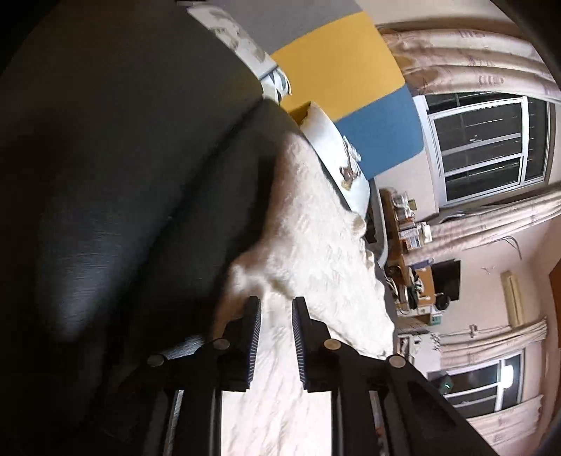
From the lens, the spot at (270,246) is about 15 cm away.
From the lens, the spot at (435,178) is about 118 cm away.
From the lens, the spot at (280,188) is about 18 cm away.
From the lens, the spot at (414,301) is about 161 cm away.
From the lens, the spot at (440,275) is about 193 cm away.
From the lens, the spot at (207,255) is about 13 cm away.
